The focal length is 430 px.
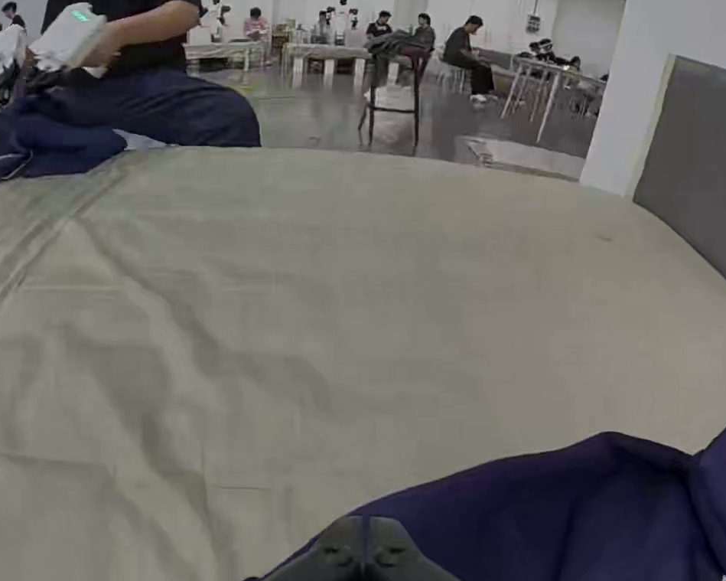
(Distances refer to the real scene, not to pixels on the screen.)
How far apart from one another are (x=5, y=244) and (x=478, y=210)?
706 millimetres

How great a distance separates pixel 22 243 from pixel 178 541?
1.642 ft

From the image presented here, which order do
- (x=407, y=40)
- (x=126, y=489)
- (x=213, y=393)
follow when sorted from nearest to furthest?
(x=126, y=489) → (x=213, y=393) → (x=407, y=40)

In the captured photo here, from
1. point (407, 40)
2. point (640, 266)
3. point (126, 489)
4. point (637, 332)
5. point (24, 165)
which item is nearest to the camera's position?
point (126, 489)

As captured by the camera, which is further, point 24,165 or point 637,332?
point 24,165

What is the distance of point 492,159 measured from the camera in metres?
2.85

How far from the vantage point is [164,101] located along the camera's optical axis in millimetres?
978

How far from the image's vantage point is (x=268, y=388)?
0.32 meters

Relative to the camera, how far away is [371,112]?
284.4 centimetres

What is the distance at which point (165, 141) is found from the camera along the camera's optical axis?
0.98 metres

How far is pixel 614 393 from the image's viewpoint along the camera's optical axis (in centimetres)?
34.9

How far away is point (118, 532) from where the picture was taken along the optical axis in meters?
0.20

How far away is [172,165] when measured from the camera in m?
0.74

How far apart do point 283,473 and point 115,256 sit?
0.35m

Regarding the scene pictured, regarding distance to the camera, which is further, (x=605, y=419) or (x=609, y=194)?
(x=609, y=194)

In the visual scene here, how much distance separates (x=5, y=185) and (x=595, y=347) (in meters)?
1.04

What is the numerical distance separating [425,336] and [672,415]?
9.97 inches

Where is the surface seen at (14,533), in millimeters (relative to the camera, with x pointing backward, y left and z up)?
(-187, 224, -145)

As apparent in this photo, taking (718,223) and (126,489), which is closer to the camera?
(126,489)

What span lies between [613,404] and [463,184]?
532 millimetres

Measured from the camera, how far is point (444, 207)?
2.158ft

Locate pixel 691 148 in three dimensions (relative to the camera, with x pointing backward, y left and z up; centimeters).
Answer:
(-71.3, -67.4, 31.8)

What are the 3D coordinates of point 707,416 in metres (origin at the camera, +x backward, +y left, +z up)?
(-0.333, -0.346, -0.114)
